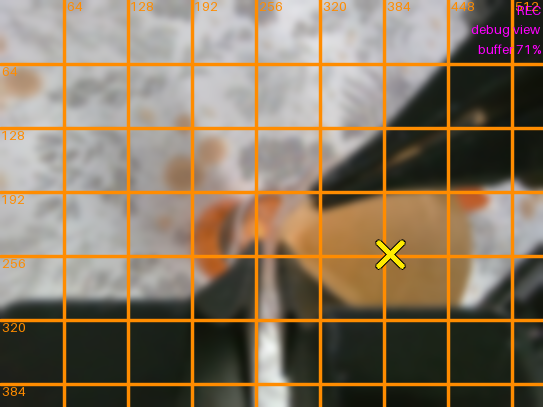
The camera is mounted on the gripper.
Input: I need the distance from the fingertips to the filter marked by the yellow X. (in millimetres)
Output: roughly 58 mm
